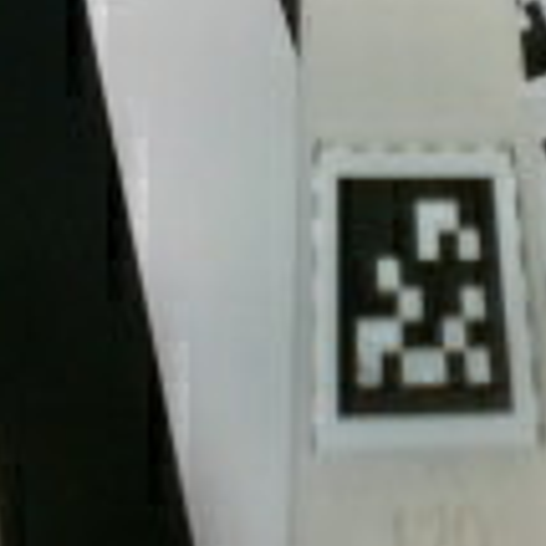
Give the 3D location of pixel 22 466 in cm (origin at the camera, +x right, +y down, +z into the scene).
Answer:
(-5.3, 2.4, 18.6)

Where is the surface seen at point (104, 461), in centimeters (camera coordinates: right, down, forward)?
(-3.6, 2.3, 18.7)

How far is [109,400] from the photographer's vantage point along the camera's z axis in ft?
0.63

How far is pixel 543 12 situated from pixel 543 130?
0.03 metres

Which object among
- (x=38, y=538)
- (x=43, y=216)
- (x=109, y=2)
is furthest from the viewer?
(x=109, y=2)

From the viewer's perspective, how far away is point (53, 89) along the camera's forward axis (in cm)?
22.7

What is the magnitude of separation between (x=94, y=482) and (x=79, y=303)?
0.03 meters

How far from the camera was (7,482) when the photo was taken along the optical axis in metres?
0.18

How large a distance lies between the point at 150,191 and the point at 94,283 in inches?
0.80

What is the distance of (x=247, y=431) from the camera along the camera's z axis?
0.19m

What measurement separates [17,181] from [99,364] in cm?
4.0

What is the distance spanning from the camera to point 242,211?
212 mm

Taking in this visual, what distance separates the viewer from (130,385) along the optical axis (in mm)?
194

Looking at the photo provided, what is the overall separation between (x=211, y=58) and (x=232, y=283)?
0.05 m

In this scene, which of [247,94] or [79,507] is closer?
[79,507]

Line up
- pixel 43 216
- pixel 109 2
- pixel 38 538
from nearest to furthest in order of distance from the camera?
pixel 38 538, pixel 43 216, pixel 109 2

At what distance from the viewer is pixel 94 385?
19.4 cm

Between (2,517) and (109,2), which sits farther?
(109,2)

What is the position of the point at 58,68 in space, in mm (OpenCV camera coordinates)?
(-57, -31, 229)

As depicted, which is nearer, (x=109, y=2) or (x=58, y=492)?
(x=58, y=492)

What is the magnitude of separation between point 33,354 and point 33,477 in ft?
0.06

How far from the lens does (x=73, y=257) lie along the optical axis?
0.678ft

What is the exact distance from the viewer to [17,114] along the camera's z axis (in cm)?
22.3
